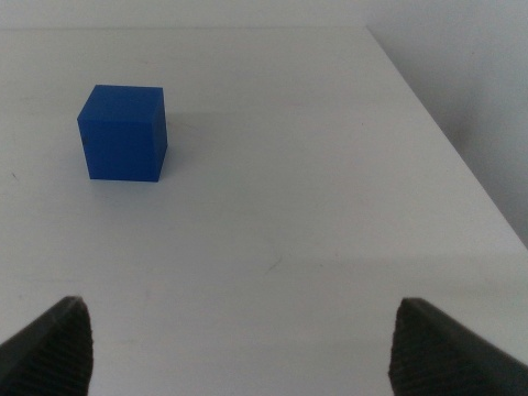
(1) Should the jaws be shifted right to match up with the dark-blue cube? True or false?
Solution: false
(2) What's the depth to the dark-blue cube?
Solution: ~33.9 cm
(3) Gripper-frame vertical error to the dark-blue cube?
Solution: 0.8 cm up
